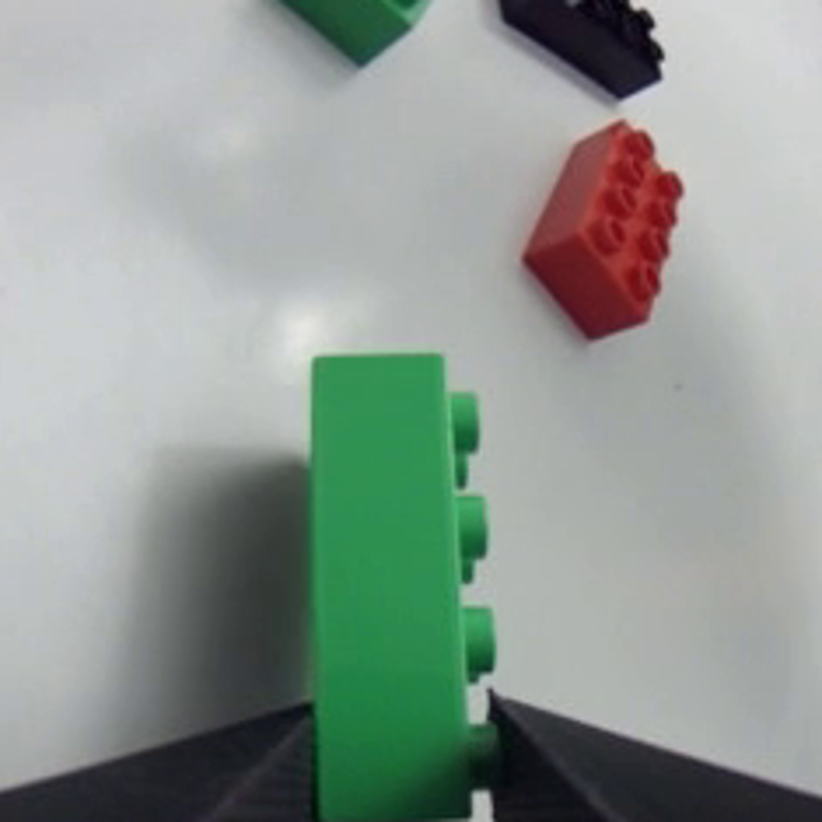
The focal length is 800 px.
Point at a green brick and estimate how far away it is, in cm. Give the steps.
Pixel: (397, 529)
Endpoints: (395, 354), (408, 819)
Apparent size = sqrt((408 - 395)**2 + (819 - 354)**2) = 465 px
Real size ~ 6.7 cm
Depth = focal length * real size / apparent size = 800 * 6.7 / 465 = 11.5 cm
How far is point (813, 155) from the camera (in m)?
0.430
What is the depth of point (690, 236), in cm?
26.7
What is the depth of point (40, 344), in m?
0.113
